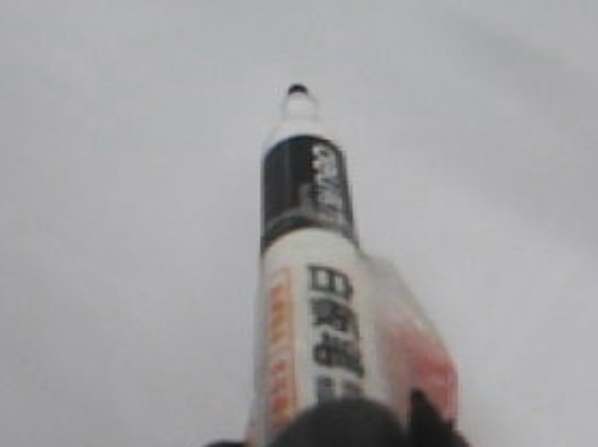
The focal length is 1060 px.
How far is the surface at x=48, y=130 located from the surface at x=104, y=445? Measure in centimeters. A rough figure will do.
~13 cm

How far does the marker located at x=315, y=286 lie from the point of view of this shot? Measure in centimeters. A rough figure will do.
~14 cm

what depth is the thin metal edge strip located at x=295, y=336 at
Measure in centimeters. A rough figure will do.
thin metal edge strip not found

Verify: the surface at x=515, y=265 has smaller depth from the camera than the surface at x=72, y=157.
yes

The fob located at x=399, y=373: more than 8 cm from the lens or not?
no fob in view

